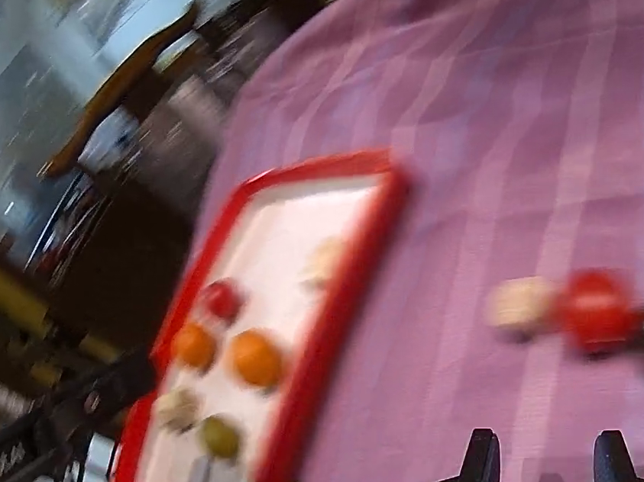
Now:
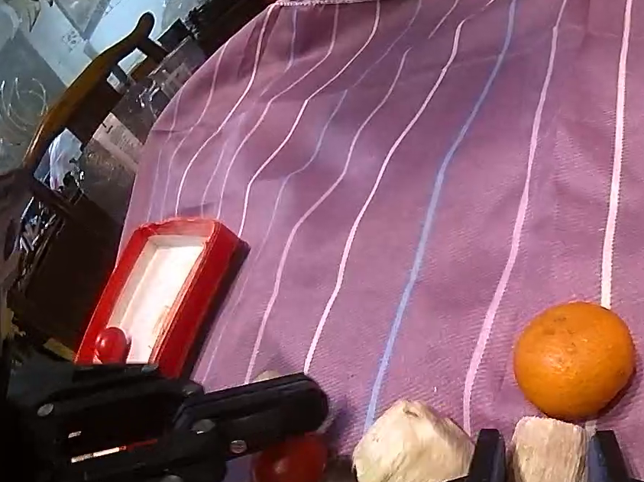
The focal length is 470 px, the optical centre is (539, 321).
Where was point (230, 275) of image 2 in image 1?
[404, 207]
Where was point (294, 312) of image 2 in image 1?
[519, 227]
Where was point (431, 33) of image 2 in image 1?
[567, 4]
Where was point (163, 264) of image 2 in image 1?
[283, 215]
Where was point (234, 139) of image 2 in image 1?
[359, 93]
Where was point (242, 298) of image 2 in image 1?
[434, 224]
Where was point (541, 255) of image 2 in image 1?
out of view
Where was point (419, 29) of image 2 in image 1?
[545, 1]
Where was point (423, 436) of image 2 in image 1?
out of view
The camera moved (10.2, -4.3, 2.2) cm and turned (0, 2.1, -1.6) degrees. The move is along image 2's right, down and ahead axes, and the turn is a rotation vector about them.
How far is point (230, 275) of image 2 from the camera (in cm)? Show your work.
Same point in image 1: (404, 207)
Lens distortion: too large to triangulate
Estimated depth ≈ 24.5 cm
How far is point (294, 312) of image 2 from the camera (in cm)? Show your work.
Same point in image 1: (519, 227)
Lens distortion: too large to triangulate
Estimated depth ≈ 20.7 cm
